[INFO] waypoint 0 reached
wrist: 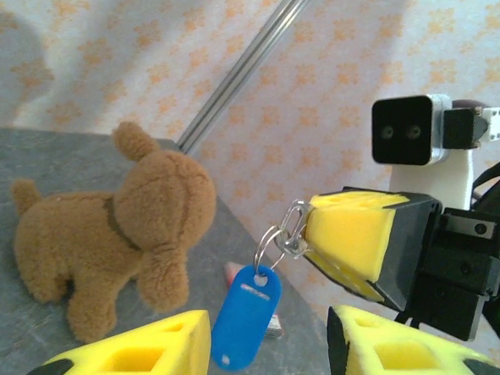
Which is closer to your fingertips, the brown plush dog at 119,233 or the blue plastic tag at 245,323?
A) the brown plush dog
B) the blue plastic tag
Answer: B
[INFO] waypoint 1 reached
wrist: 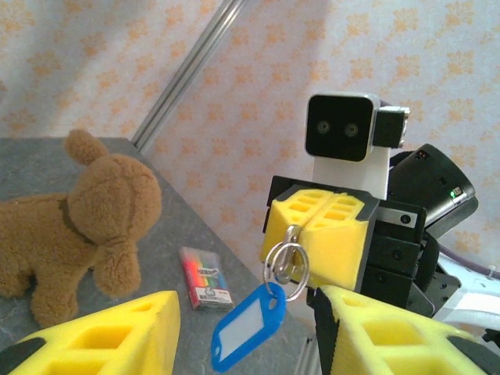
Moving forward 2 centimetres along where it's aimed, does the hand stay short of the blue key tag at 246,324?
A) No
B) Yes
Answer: A
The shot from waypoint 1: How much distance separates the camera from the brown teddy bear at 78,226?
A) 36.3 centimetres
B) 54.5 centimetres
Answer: A
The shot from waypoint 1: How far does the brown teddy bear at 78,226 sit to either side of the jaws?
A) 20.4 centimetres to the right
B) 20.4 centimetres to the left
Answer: B
